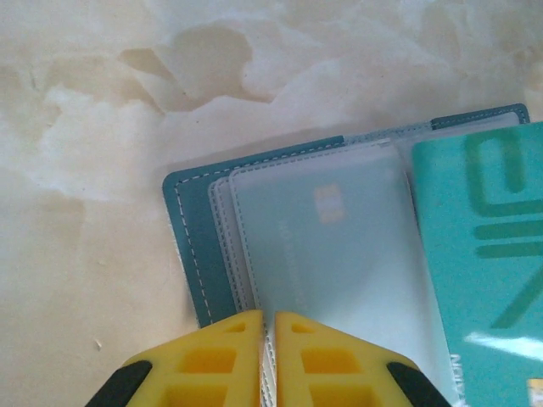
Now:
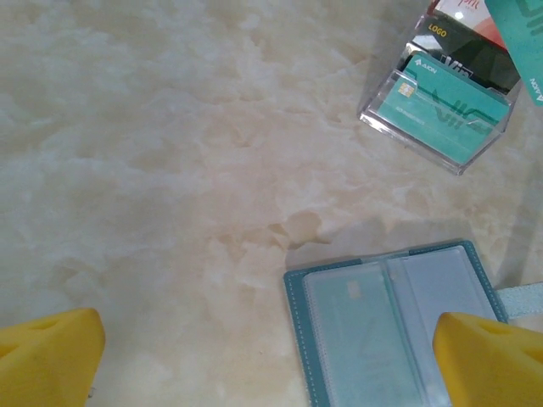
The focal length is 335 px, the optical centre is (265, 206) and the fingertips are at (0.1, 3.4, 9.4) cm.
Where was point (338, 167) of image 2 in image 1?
out of view
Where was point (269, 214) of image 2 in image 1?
[125, 26]
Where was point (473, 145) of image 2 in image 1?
out of view
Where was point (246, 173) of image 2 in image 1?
out of view
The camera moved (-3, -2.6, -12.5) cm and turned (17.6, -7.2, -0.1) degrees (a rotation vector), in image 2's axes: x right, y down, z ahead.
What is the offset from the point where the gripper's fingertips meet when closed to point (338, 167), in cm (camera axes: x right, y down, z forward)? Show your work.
Same point in image 1: out of view, so can't triangulate
Estimated depth ≈ 26.6 cm
Right of the camera = (x - centre x) * depth / focal length = (338 - 265) * 26.6 / 335 = 5.8 cm
Down from the camera = (y - centre y) * depth / focal length = (167 - 206) * 26.6 / 335 = -3.1 cm
From the fingertips = (right, down, depth) - fingertips = (5.8, -3.1, 26.6) - (0.1, 3.4, 9.4) = (5.7, -6.5, 17.2) cm
Would the fingertips close on that exact spot? no
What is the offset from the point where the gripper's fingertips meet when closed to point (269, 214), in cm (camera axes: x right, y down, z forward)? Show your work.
Same point in image 1: (125, 26)
Lens distortion: small
With the camera's turn undone = (125, 26) rotated by (-17.6, 7.2, 0.1) degrees = (184, 147)
Shift in x = 184 - 269 = -85 px
Pixels from centre = 184 - 265 = -81 px
Depth = (focal length * move right - pixels from centre * move ahead) / shift = (335 * (-3) - (-81) * (-12.5)) / (-85) = (-1005 - 1012.5) / (-85) = -2017.5 / (-85) = 23.7 cm
Right of the camera = (x - centre x) * depth / focal length = (269 - 265) * 23.7 / 335 = 0.3 cm
Down from the camera = (y - centre y) * depth / focal length = (214 - 206) * 23.7 / 335 = 0.6 cm
From the fingertips = (right, down, depth) - fingertips = (0.3, 0.6, 23.7) - (0.1, 3.4, 9.4) = (0.2, -2.8, 14.3) cm
Would the fingertips close on that exact spot? no
